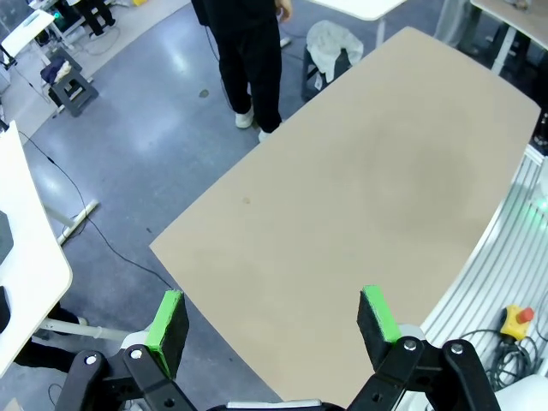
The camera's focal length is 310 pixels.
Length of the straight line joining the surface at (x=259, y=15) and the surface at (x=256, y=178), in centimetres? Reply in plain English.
Measured in 3D, the distance from the surface at (x=259, y=15) to the surface at (x=256, y=178) is 78.5 cm.
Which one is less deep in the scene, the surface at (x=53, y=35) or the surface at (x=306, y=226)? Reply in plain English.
For the surface at (x=53, y=35) versus the surface at (x=306, y=226), closer to the camera is the surface at (x=306, y=226).
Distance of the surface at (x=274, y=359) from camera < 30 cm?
No.
